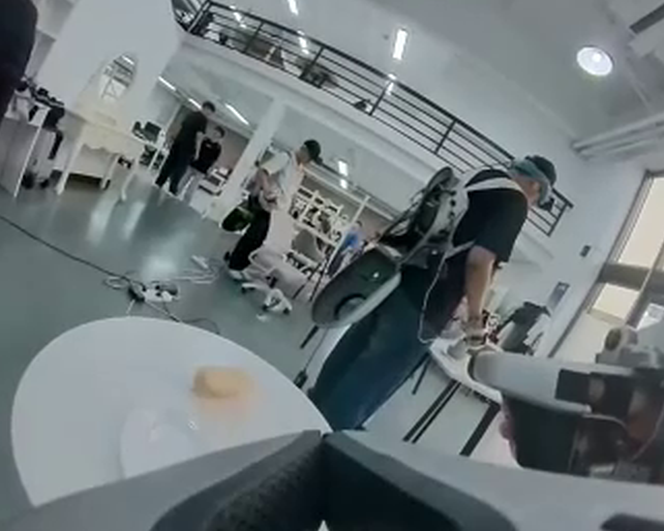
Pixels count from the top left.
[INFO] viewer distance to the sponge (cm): 46
